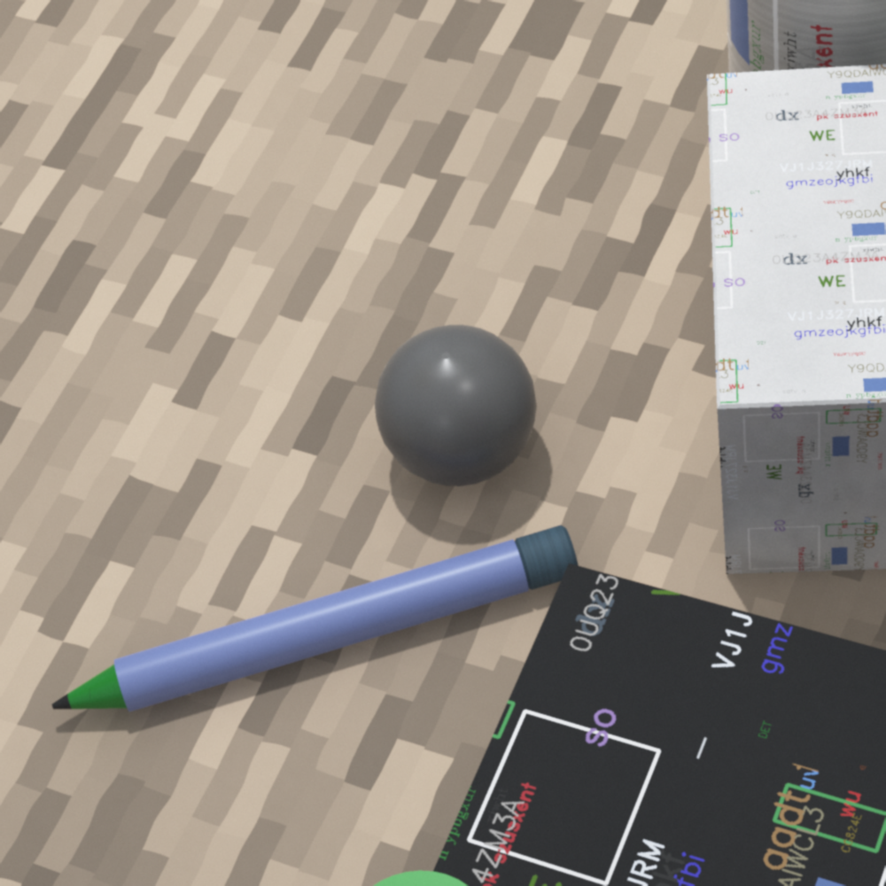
Operator: What distance is the point at (x=158, y=789) from the camera at?
Robot: 65.8 cm
Operator: What depth does the camera see the ball located at (x=455, y=405) at?
Robot: 67.0 cm
Operator: Need depth of the marker located at (x=328, y=623) from the camera.
Robot: 66.6 cm
Operator: How far back from the lens is the point at (x=699, y=383)?
Robot: 71.5 cm
Operator: What is the distance between the camera and the point at (x=326, y=878)?
Robot: 63.6 cm
Operator: How far is the point at (x=472, y=625) from where the picture was taken?
Robot: 67.6 cm
Operator: Find the distance between the point at (x=875, y=857) and the camera.
Robot: 59.6 cm
Operator: The point at (x=554, y=671) — depth?
Robot: 63.7 cm
